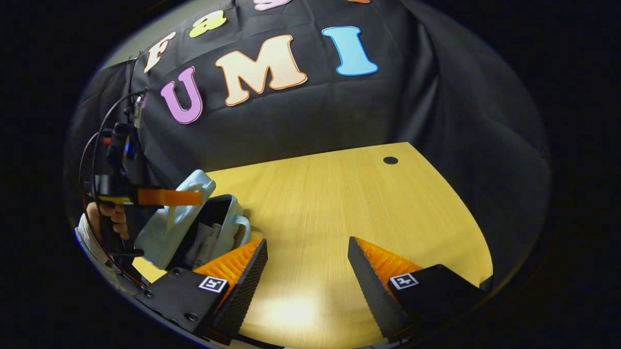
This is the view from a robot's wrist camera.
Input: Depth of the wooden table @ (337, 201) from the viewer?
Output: 0.460 m
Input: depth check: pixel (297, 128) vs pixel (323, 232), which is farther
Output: pixel (297, 128)
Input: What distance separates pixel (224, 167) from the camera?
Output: 0.817 m
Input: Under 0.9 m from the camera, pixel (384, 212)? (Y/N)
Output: Y
